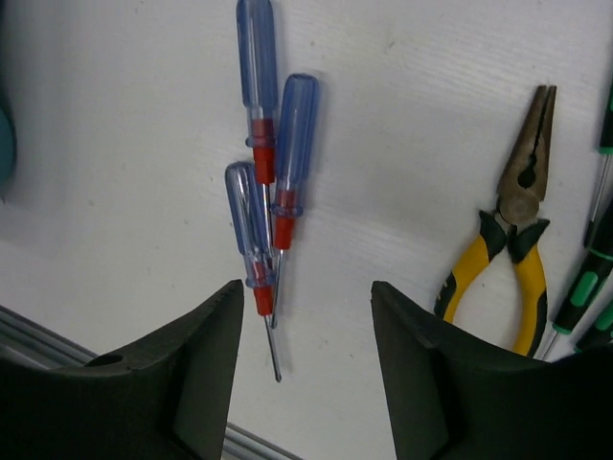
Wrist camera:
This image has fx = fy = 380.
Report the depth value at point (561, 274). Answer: Point (561, 274) sits about 20.5cm away.
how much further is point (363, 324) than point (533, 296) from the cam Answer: Point (363, 324) is farther by 5.0cm.
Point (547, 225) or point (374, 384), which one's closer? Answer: point (547, 225)
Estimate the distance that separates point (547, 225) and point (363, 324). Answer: Roughly 12.3cm in a straight line.
